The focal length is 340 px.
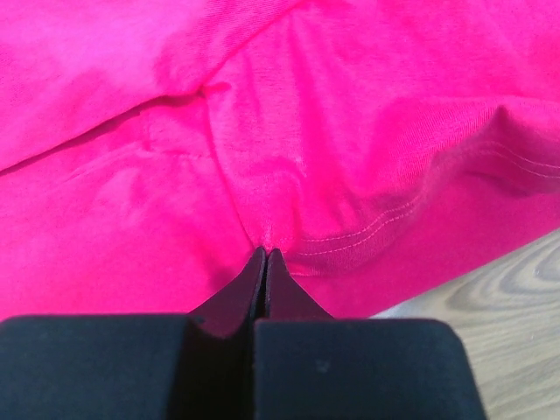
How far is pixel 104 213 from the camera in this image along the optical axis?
14.4 cm

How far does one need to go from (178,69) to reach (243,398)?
0.423 ft

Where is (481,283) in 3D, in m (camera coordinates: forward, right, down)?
(0.171, 0.100, 0.035)

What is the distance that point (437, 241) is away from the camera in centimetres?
16.3

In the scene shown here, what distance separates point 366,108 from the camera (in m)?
0.153

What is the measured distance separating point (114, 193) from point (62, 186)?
0.022 meters

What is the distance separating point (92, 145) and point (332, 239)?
0.110 meters

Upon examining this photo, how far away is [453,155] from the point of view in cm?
15.3

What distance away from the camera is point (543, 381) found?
174 millimetres

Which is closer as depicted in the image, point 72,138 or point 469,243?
point 72,138

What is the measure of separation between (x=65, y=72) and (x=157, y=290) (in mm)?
97

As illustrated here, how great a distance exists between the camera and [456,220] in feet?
0.541

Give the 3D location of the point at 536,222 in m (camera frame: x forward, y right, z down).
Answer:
(0.170, 0.128, 0.004)

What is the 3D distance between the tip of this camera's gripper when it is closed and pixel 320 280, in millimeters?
27

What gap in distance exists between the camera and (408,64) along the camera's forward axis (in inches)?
6.21

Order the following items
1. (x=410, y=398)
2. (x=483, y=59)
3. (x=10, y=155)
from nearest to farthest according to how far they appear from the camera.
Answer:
(x=410, y=398) → (x=10, y=155) → (x=483, y=59)

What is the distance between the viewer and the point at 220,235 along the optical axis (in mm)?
147

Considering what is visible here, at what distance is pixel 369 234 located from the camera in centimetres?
14.9

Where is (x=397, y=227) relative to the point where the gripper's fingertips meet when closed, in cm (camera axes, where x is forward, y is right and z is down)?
(0.6, 5.9, -1.3)

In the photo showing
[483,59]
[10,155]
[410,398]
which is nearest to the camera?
[410,398]

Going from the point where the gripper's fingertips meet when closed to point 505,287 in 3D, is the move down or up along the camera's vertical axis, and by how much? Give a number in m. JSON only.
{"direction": "down", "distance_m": 0.019}

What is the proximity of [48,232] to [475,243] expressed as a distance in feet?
0.639

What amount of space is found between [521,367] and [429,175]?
0.113 m

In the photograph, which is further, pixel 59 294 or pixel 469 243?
pixel 469 243

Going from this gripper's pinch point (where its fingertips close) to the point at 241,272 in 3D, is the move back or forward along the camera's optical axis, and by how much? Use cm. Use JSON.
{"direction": "back", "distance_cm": 3.6}

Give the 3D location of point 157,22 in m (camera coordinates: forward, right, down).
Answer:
(0.142, -0.052, -0.080)
